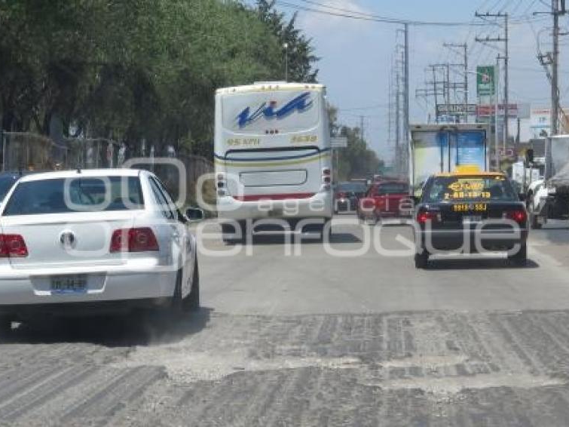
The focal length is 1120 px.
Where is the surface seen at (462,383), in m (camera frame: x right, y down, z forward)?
(1.38, 1.32, 8.73)

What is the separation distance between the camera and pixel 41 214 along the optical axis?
432 inches

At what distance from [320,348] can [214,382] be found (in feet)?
5.73

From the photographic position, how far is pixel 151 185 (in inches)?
470

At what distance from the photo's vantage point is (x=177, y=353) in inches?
405

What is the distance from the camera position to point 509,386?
8583mm

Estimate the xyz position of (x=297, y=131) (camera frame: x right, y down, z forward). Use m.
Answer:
(0.29, -1.88, 25.83)

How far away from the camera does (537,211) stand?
34524 mm

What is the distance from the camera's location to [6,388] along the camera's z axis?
8.77 m

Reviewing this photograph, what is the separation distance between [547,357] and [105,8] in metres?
23.7

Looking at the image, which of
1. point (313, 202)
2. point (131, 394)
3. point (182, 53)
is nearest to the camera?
point (131, 394)

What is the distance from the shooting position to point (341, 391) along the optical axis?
27.9 feet

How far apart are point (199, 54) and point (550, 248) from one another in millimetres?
23888

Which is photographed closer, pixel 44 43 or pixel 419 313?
pixel 419 313

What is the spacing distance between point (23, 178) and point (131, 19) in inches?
867

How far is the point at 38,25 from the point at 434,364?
2141 centimetres

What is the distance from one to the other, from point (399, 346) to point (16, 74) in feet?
78.0

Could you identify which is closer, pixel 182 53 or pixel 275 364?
pixel 275 364

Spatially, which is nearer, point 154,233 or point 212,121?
point 154,233

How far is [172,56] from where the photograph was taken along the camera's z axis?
41.9m

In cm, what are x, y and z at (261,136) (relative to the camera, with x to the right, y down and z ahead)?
(-54, -176, 2581)

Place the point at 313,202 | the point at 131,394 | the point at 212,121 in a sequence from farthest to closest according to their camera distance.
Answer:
1. the point at 212,121
2. the point at 313,202
3. the point at 131,394

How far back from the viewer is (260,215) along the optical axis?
25856mm
